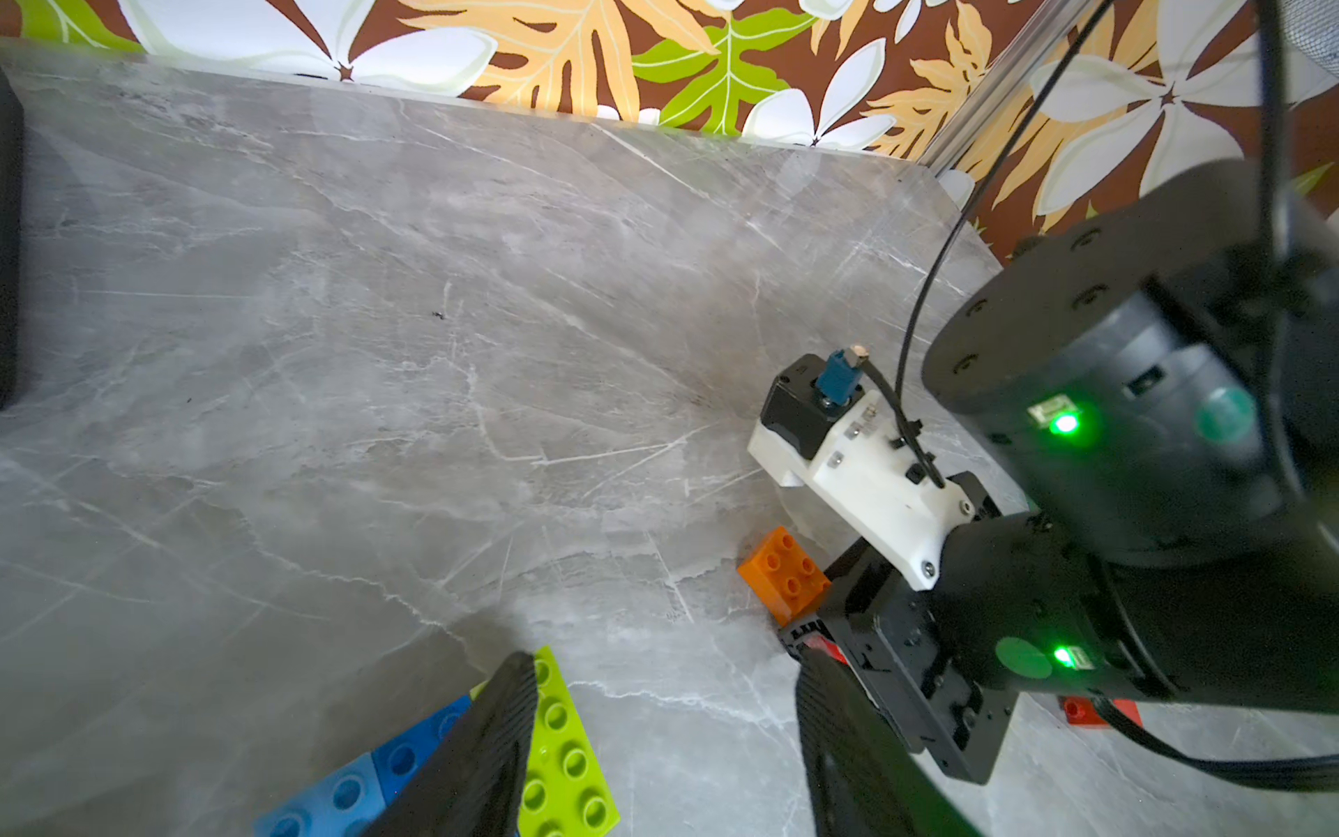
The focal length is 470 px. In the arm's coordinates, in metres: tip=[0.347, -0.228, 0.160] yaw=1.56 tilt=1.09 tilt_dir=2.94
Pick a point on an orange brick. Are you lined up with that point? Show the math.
Orange brick: pixel (783, 573)
Spot straight below the gripper: (569, 711)
Gap right in the image ≈ 0.116 m
Gap up in the image ≈ 0.064 m
Image right, in the arm's axes = (cos(yaw), sin(yaw)) = (cos(1.56), sin(1.56)) = (0.011, 1.000)
Image up, in the arm's axes = (-sin(yaw), cos(yaw)) = (-1.000, 0.011)
Move = gap right × image right + gap up × image up = 0.116 × (0.011, 1.000) + 0.064 × (-1.000, 0.011) = (-0.063, 0.117) m
New position = tip + move = (0.347, -0.228) + (-0.063, 0.117) = (0.284, -0.111) m
Distance to move = √((-0.063)² + 0.117²) = 0.133 m
Lined up (within 0.02 m)? 0.133 ≥ 0.02, so no
